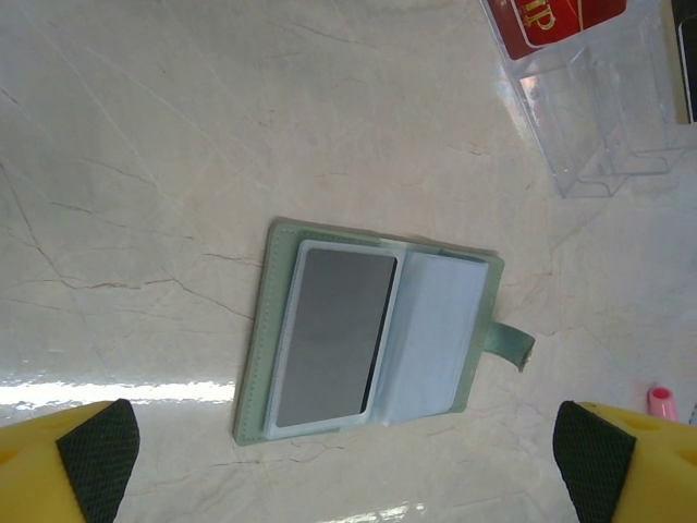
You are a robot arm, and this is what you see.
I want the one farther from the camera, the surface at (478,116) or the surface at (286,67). The surface at (478,116)
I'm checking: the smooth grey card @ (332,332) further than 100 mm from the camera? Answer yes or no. Yes
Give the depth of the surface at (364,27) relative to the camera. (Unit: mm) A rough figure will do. Approximately 184 mm
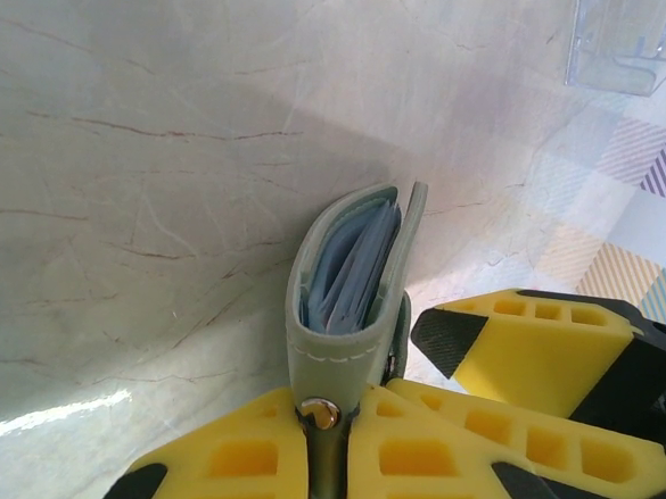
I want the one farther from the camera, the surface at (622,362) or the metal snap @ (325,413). The surface at (622,362)
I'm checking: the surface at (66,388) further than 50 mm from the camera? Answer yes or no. Yes
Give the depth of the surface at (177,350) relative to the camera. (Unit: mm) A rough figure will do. Approximately 98 mm
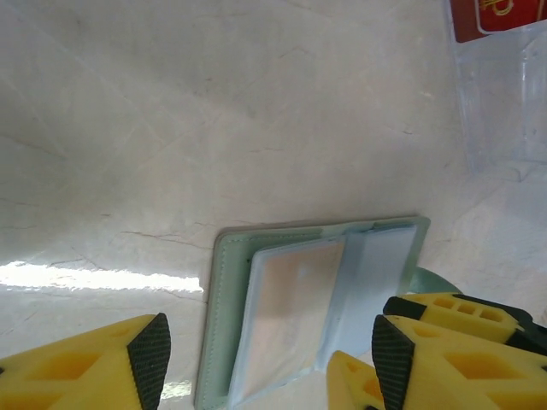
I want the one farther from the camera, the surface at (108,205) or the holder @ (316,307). The holder @ (316,307)
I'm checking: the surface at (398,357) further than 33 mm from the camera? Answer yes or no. Yes
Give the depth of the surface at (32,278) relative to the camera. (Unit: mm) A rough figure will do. Approximately 110 mm
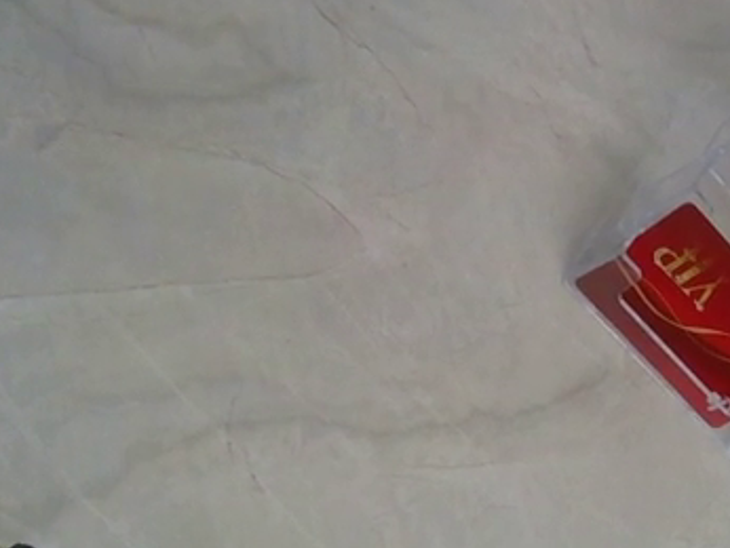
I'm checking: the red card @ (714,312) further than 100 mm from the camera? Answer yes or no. Yes
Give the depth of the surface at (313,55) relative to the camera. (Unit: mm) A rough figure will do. Approximately 290 mm
